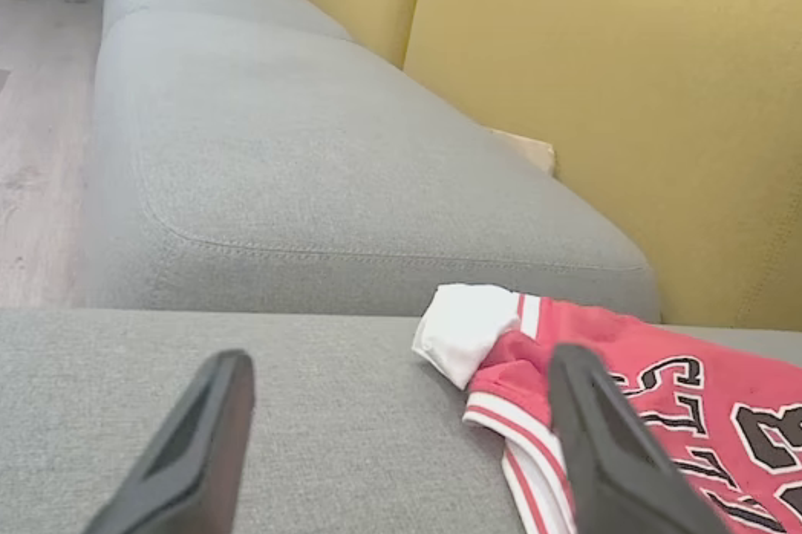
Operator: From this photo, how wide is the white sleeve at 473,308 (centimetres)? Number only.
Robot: 3.9
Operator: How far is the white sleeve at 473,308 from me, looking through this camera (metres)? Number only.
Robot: 0.389
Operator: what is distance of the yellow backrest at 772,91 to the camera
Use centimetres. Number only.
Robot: 75.0
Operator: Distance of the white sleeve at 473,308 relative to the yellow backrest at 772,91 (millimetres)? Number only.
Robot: 543
